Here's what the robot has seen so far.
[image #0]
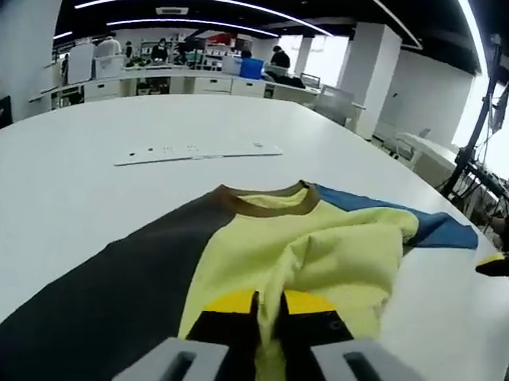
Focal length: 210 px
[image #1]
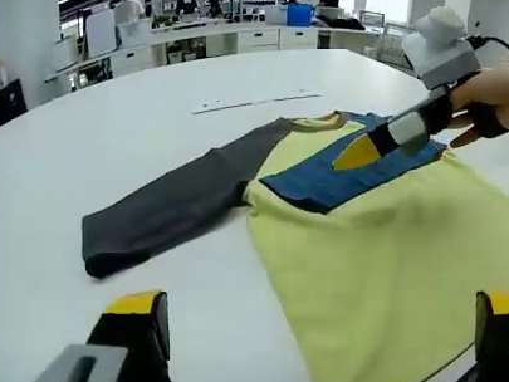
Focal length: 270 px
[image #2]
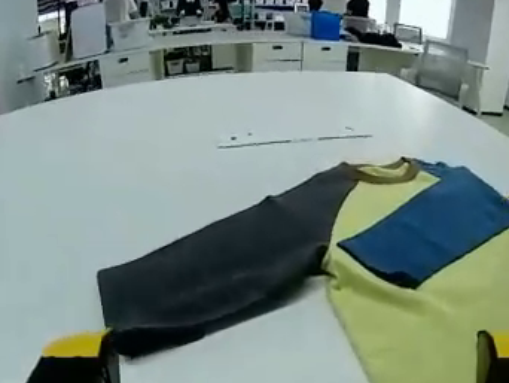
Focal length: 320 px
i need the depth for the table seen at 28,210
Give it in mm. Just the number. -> 371
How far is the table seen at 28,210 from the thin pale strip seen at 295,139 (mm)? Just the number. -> 450
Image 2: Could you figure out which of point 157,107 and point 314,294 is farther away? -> point 157,107
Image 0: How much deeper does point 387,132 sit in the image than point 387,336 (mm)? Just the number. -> 4104
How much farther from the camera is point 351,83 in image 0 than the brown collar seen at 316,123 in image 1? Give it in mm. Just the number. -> 3286
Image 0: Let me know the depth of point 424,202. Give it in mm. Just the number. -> 362
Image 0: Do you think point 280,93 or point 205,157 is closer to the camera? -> point 205,157
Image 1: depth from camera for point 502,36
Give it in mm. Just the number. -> 2423
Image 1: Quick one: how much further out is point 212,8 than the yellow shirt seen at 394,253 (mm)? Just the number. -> 4443
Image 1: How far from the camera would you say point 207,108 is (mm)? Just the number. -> 539
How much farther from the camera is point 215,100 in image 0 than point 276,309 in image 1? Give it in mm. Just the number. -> 519
